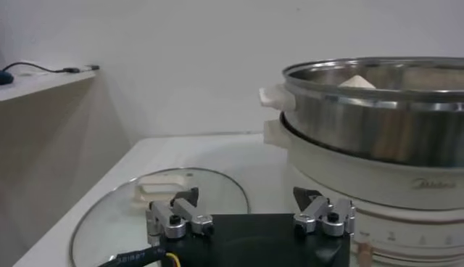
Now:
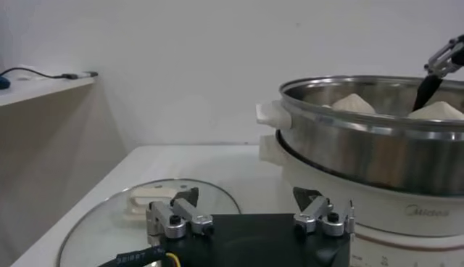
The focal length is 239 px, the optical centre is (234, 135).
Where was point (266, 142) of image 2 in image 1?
[270, 127]
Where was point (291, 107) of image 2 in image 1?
[295, 88]
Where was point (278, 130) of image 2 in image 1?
[282, 114]
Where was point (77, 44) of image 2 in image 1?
[77, 38]
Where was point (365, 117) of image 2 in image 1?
[370, 91]
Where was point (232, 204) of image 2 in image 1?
[238, 191]
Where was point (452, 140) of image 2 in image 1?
[459, 111]
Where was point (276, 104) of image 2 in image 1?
[280, 87]
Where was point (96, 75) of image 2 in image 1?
[98, 68]
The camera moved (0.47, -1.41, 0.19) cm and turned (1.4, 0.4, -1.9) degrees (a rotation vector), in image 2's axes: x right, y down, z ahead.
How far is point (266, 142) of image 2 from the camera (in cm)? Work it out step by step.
Same point in image 1: (270, 127)
Lens distortion: small
Corrected for the turn = (270, 127) rotated by (-1.4, -0.4, 1.9) degrees = (268, 134)
Shift in y = 134 - 142 = -8 px, too small to triangulate
Depth ≈ 38.2 cm
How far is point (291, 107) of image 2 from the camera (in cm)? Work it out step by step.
Same point in image 1: (295, 88)
Lens distortion: small
Corrected for the turn = (295, 88) rotated by (-1.4, -0.4, 1.9) degrees = (294, 96)
Shift in y = 96 - 107 = -11 px
Pixels from centre = 96 - 135 = -39 px
Depth = (focal length × move down - pixels from centre × move ahead) / shift = (239 × (-1.41) - (-39) × 0.19) / (-11) = (-336.99 - (-7.41)) / (-11) = -329.58 / (-11) = 30.0 cm
